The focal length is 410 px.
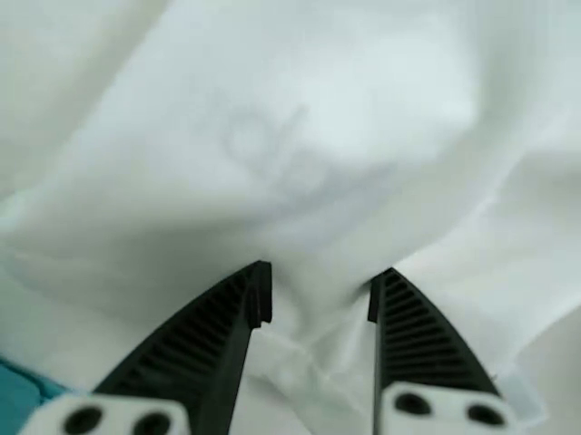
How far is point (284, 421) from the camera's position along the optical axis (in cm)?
16.7

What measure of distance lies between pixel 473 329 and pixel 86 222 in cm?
15.3

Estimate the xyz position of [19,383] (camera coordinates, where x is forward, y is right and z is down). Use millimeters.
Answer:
(131, -87, 54)

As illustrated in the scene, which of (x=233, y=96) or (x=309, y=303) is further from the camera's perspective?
(x=309, y=303)

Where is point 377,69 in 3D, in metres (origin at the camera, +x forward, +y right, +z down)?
(0.120, 0.025, -0.043)

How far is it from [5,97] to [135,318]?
3.08 inches

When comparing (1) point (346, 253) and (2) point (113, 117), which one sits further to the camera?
(1) point (346, 253)

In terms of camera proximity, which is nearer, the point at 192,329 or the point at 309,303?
the point at 192,329

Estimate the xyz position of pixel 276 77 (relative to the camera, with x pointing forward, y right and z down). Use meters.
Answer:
(0.118, -0.004, -0.040)

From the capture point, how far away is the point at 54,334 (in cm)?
13.5

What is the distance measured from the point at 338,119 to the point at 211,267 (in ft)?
0.23

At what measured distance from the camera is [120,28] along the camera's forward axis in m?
0.09

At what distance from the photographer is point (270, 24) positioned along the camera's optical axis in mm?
112

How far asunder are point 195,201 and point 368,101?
2.47 inches

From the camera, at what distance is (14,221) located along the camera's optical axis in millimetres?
113

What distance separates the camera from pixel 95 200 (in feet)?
0.43

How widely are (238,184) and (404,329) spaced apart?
6.7 centimetres

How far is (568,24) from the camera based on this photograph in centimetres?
11.0

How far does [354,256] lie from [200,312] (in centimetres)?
5.8

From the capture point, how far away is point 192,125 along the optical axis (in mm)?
124

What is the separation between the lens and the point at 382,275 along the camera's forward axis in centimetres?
14.4
